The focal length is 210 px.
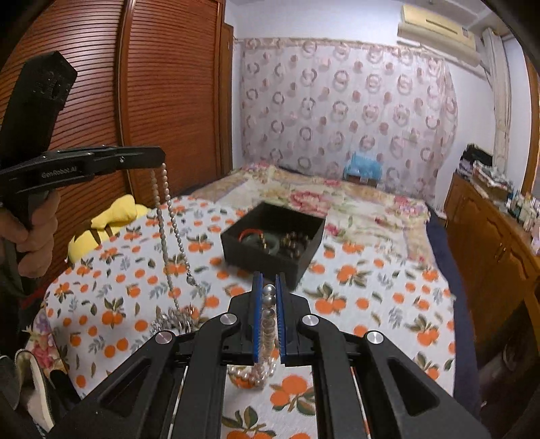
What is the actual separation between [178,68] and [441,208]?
2531 mm

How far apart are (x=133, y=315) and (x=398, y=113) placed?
2222 millimetres

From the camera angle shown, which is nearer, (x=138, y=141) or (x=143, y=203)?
(x=138, y=141)

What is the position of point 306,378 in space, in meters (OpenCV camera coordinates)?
(0.041, 0.165, 0.182)

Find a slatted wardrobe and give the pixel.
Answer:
(101, 84)

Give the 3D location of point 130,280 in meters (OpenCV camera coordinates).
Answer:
(-0.234, 0.088, 0.288)

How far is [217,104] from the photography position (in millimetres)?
1189

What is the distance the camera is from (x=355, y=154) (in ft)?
6.150

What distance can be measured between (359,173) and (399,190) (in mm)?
467

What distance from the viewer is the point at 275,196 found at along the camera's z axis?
121.9cm

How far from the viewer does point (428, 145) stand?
141.9 cm

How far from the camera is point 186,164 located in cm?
114.3

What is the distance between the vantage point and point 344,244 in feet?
1.228

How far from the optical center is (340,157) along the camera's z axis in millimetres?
1952

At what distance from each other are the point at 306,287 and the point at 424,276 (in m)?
0.229

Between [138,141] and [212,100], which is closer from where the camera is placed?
[138,141]

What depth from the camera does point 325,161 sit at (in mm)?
2037

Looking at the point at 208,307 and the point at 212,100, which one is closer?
the point at 208,307
